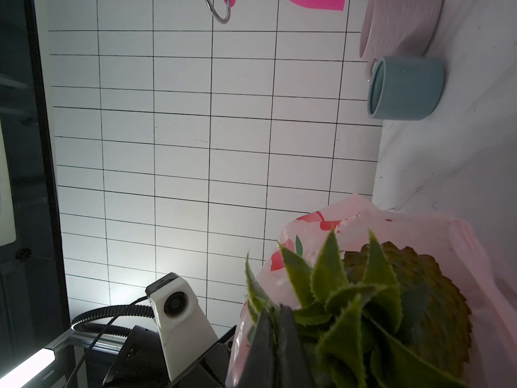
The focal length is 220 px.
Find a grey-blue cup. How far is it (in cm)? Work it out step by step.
Location: (407, 81)
Edge pixels: (369, 87), (443, 89)
Apparent size = √((443 − 369)² + (89 − 87)²) = 74 px
Actual size ≈ 9.8 cm
Distance = focal length × actual size ÷ apparent size = 220 × 9.8 ÷ 74 = 29.1 cm
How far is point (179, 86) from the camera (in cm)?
58.3
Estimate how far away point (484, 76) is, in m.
0.20
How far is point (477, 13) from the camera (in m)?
0.22
